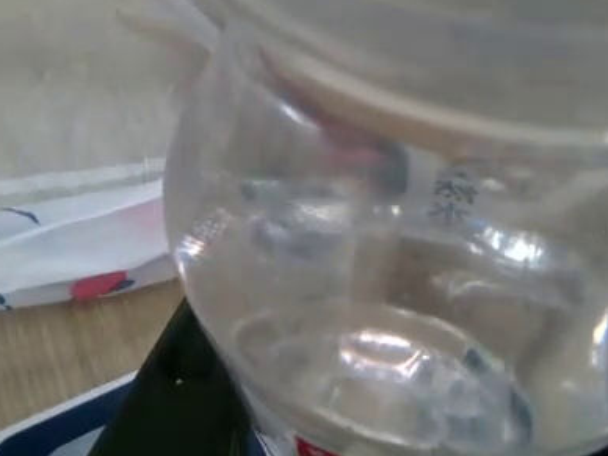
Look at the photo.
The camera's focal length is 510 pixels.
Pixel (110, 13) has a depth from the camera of 14.0 inches.
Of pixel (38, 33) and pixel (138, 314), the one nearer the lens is pixel (138, 314).
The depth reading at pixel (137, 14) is 14.2 inches.
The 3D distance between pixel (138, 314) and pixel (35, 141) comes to 4.7 inches.
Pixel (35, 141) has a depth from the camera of 12.0 inches.
